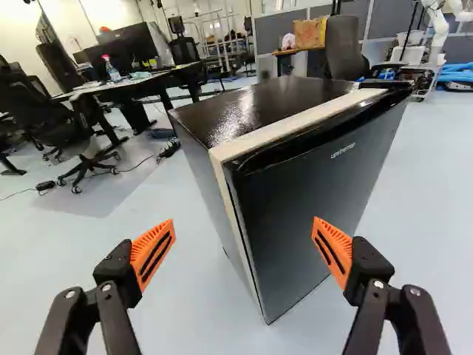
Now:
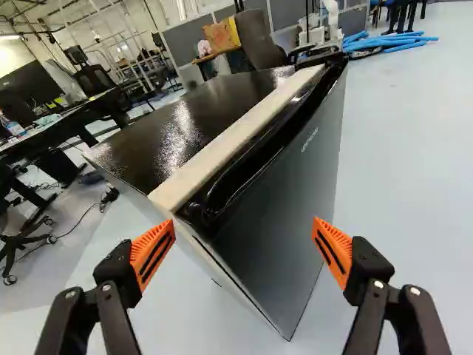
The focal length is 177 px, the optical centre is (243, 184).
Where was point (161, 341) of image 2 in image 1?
[168, 277]
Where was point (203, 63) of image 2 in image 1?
[282, 56]
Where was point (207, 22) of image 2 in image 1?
[300, 17]
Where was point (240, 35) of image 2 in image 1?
[326, 38]
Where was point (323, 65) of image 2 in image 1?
[385, 90]
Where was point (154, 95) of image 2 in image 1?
[227, 76]
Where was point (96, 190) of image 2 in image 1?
[158, 144]
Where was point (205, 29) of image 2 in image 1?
[295, 23]
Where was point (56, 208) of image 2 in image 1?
[125, 149]
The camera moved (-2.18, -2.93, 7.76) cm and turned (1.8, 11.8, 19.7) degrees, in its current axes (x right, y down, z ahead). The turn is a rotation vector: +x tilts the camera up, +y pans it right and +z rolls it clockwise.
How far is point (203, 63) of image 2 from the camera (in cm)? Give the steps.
Match in image 1: (282, 56)
Lens distortion: small
With the camera's turn undone = (282, 56) rotated by (-1.8, -11.8, -19.7) degrees = (202, 65)
Parallax in y = 65 - 63 = 2 px, too small to triangulate
Estimated depth ≈ 271.5 cm
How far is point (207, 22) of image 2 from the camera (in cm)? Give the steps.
Match in image 1: (300, 17)
Lens distortion: too large to triangulate
Estimated depth ≈ 253.2 cm
